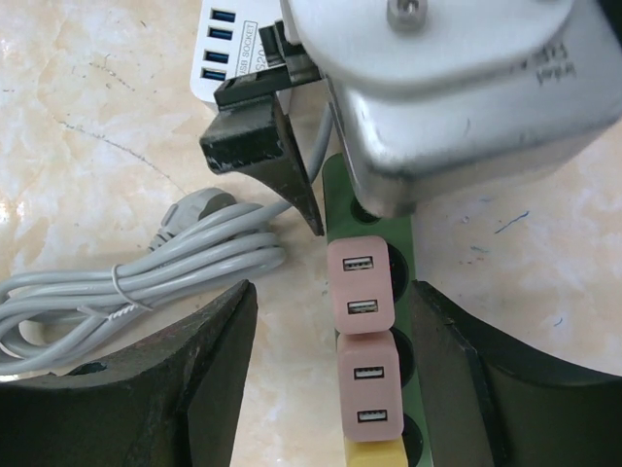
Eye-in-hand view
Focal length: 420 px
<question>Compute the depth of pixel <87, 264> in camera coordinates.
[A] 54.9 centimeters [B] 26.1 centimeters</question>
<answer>[B]</answer>
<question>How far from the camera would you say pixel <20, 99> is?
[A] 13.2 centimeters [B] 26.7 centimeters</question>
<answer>[B]</answer>
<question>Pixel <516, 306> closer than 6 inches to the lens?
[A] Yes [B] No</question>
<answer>[B]</answer>
